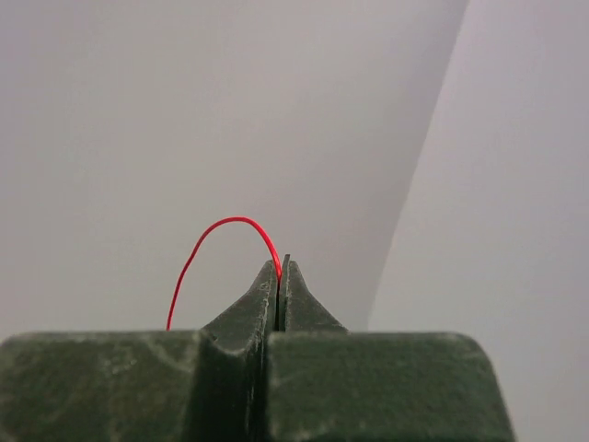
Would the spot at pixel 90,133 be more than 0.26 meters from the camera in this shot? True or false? True
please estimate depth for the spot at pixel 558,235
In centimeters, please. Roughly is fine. Somewhere near 31 centimeters.
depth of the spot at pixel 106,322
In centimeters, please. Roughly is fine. Its depth is about 47 centimeters.
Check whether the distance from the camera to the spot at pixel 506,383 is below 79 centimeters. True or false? True
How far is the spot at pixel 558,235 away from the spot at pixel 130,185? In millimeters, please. They're about 428 millimeters apart.
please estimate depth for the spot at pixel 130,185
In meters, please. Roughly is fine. About 0.40 meters.
